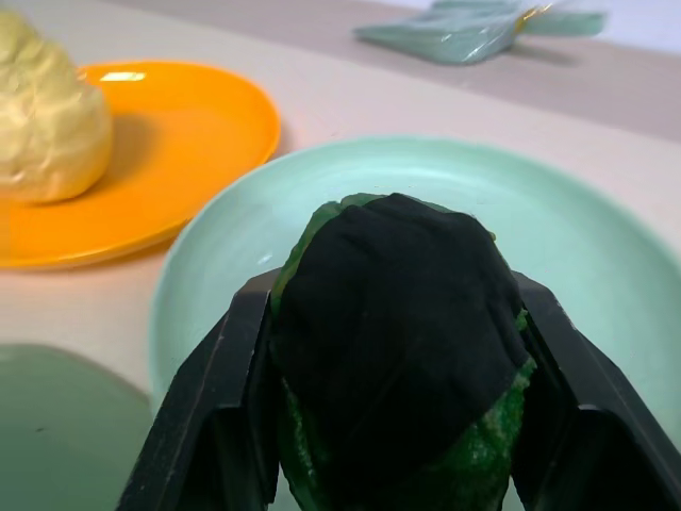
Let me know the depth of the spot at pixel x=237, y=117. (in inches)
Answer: 10.3 in
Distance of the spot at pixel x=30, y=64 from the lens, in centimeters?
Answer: 17.5 cm
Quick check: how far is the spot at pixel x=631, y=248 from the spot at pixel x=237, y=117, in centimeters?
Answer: 21.9 cm
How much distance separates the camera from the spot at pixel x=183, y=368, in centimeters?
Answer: 6.3 cm
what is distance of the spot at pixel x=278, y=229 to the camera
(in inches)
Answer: 7.5 in
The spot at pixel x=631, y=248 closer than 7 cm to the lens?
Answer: no
